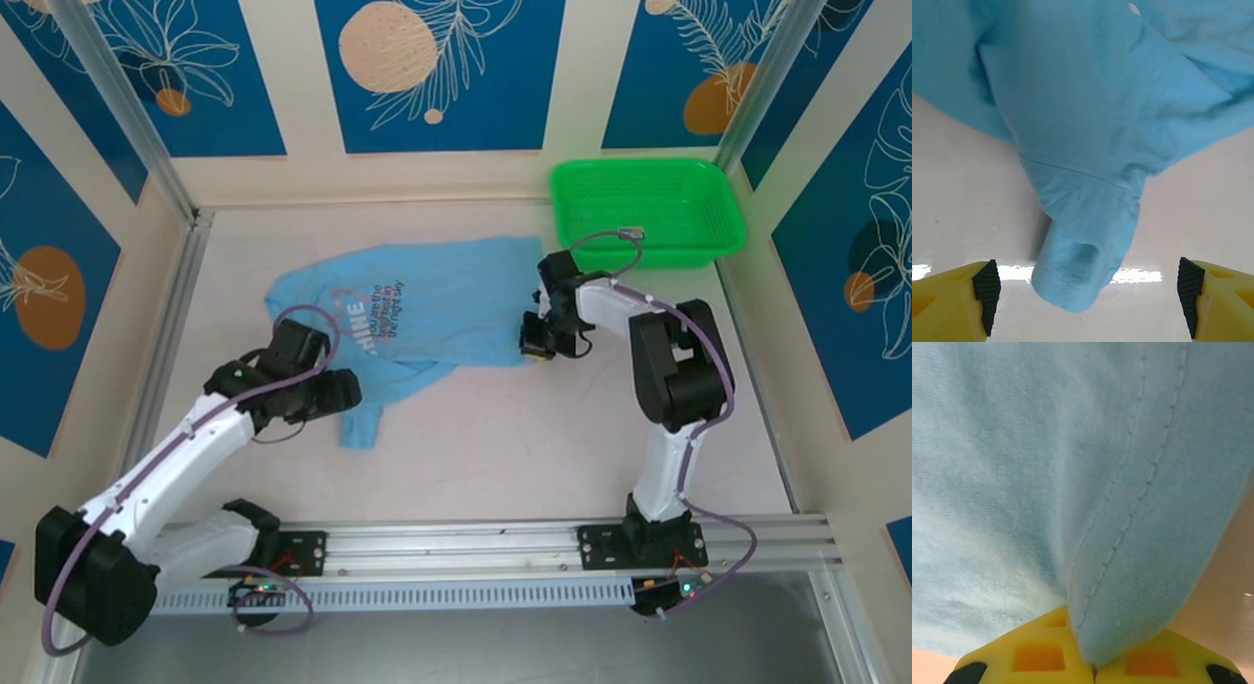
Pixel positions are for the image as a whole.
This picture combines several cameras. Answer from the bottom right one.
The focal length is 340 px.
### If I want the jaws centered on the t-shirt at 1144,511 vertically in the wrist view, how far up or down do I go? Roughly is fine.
Up by 36 mm.

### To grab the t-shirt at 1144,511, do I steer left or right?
Right.

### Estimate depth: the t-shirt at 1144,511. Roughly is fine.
About 78 mm.

